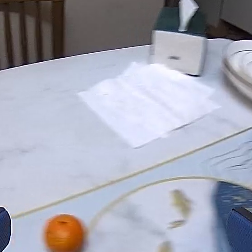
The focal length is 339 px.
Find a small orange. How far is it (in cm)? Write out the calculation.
Location: (64, 234)
Edges: (42, 233), (86, 238)
Size in the image = √((86 − 42)² + (238 − 233)²) = 44 px
Physical size ≈ 3.8 cm
Distance from the camera = focal length × physical size / size in the image = 339 × 3.8 / 44 = 29.3 cm
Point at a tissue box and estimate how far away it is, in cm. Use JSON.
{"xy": [179, 41], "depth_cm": 52.8}
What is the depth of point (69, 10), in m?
1.21
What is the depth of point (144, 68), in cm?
54.9
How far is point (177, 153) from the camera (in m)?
0.40
